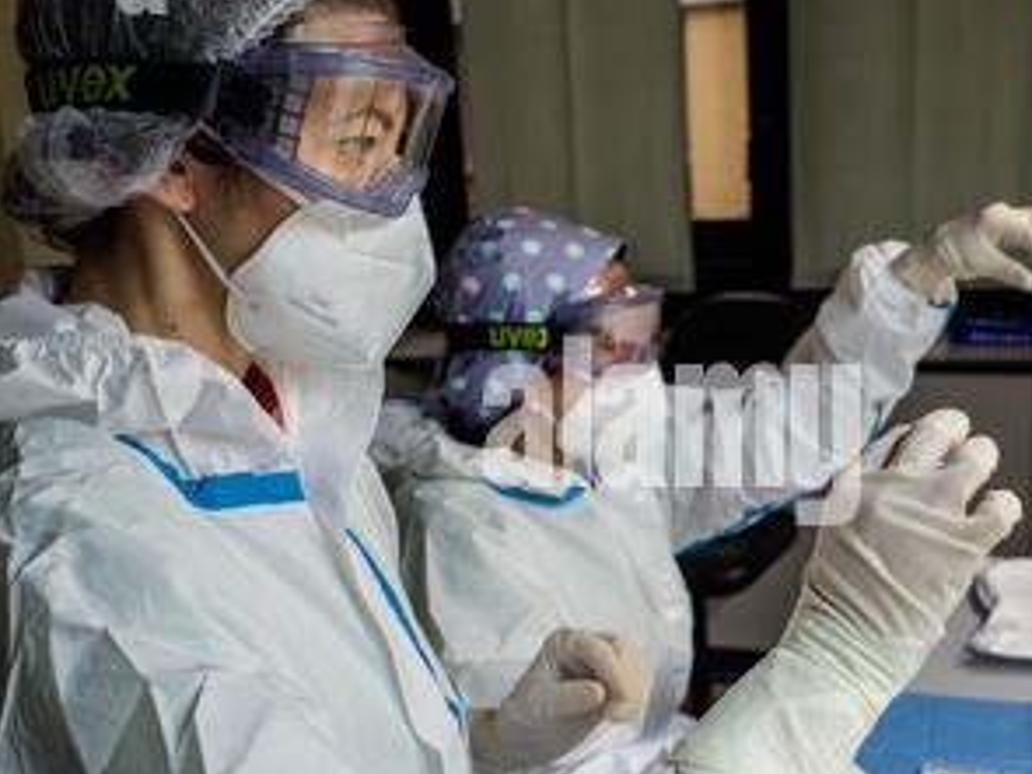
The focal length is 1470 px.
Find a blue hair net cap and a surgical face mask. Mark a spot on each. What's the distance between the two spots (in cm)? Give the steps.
Blue hair net cap: at (512, 292), depth: about 118.7 cm
Surgical face mask: at (330, 285), depth: about 82.1 cm
Gap across the image: about 7.4 cm
Depth gap = 118.7 - 82.1 = 36.6 cm
Distance = sqrt(gap across the image^2 + depth gap^2) = sqrt(7.4^2 + 36.6^2) = 37.3 cm
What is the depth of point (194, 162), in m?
0.776
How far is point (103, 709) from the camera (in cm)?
64.2
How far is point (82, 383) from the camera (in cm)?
72.6
